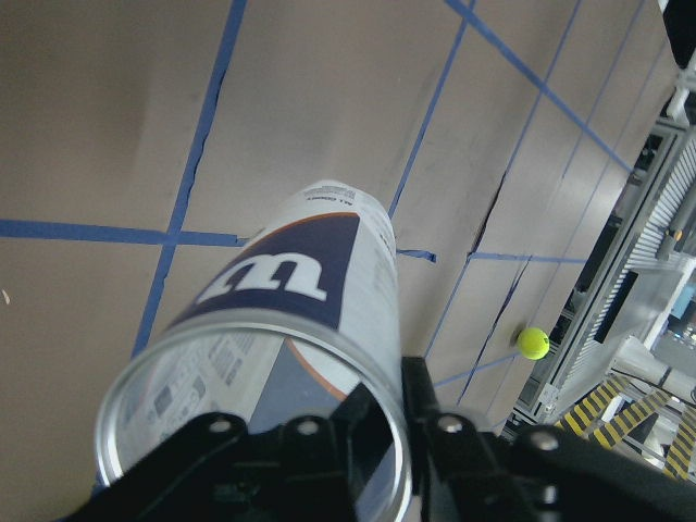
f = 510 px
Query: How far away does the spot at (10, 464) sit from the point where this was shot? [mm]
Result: 330 millimetres.
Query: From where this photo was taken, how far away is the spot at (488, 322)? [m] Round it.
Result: 0.92 metres.
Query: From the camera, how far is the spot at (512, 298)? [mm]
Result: 955 millimetres.
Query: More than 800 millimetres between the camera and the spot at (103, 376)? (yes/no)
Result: No.
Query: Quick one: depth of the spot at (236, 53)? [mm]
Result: 315 millimetres.
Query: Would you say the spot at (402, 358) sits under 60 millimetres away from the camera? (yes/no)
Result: No.
